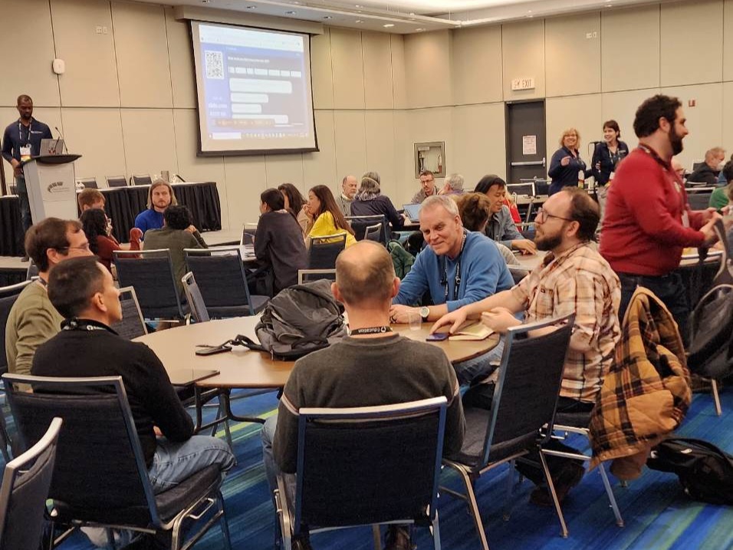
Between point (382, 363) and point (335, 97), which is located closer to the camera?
point (382, 363)

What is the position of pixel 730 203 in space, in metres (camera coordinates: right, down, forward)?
(2.57, -0.50, 5.37)

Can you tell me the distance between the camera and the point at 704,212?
3.93 meters

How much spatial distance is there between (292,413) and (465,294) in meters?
1.65

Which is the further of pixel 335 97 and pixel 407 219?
pixel 335 97

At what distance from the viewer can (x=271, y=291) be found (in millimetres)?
6043

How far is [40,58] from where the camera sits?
1053 centimetres

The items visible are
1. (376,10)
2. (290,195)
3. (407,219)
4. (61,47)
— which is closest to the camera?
(290,195)

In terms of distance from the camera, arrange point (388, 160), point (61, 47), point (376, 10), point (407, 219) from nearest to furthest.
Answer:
point (407, 219) < point (61, 47) < point (376, 10) < point (388, 160)

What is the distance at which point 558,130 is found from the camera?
14750mm

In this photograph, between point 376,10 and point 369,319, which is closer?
point 369,319

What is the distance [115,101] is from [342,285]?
410 inches

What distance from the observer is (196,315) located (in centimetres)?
408

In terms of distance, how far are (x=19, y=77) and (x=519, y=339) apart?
9.82 meters

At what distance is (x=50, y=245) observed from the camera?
3213 millimetres

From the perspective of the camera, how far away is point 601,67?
14203 mm

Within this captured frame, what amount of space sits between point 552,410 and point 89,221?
428cm

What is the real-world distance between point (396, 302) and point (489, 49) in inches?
498

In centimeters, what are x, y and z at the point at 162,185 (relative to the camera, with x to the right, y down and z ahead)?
(-187, -82, 695)

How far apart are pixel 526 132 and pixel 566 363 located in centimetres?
1297

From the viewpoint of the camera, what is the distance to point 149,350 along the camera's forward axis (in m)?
2.34

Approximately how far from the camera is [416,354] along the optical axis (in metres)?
2.06

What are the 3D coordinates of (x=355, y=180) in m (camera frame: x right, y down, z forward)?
(-0.15, -1.25, 10.12)
